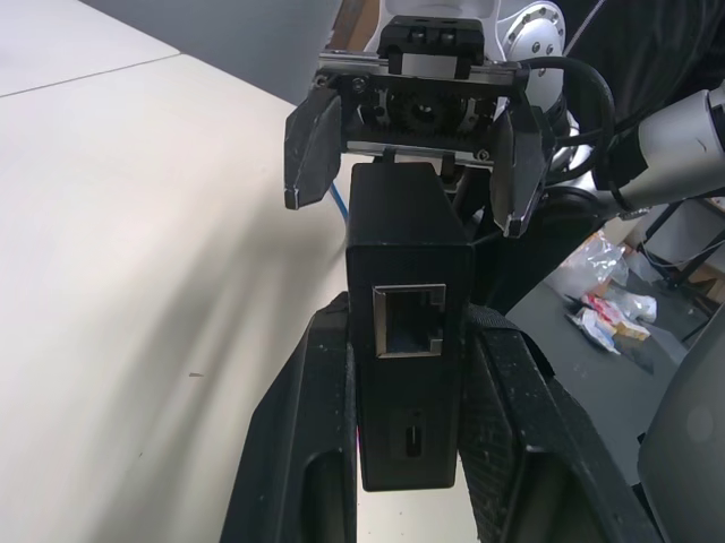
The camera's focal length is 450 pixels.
Query: What's the camera's distance to the box at pixel (x=408, y=317)? Use a full sentence.
Result: The box at pixel (x=408, y=317) is at a depth of 7.5 cm.
Query: Say the depth of the spot at pixel (x=182, y=406). Use a full sentence.
Result: Along the camera's viewing axis, the spot at pixel (x=182, y=406) is 20.1 cm out.
Query: 9 cm — is the spot at pixel (x=170, y=405) closer than that to the camera? Return a boolean.
Result: false
Query: i need the depth for the spot at pixel (x=88, y=417)
Use a full sentence.
Result: Looking through the camera, the spot at pixel (x=88, y=417) is about 17.9 cm away.
